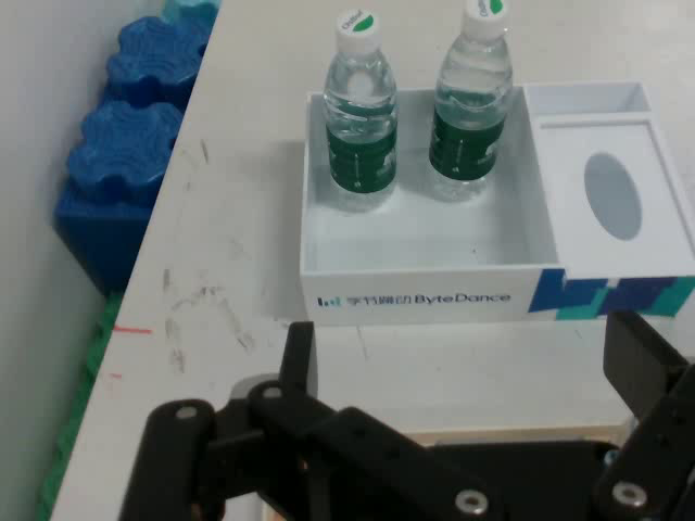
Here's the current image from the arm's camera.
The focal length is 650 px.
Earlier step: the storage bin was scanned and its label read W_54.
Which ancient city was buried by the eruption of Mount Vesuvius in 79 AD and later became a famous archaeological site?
Pompeii was buried by the eruption of Mount Vesuvius in 79 AD.
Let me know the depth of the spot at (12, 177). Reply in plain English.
The spot at (12, 177) sits 66.2 centimetres from the camera.
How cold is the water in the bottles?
I can't tell from a photo.
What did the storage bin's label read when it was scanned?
W_54.
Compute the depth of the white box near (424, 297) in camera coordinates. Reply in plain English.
The depth of the white box near (424, 297) is 50.6 centimetres.
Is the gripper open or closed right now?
The gripper is open, with its two black fingers spread wide apart.
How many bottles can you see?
Two bottles.
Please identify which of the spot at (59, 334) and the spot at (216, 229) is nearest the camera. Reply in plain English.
Between the spot at (59, 334) and the spot at (216, 229), the one that comes first in depth is the spot at (216, 229).
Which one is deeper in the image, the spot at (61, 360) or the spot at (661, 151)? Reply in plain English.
Of the spot at (661, 151) and the spot at (61, 360), the one farther from the camera is the spot at (61, 360).
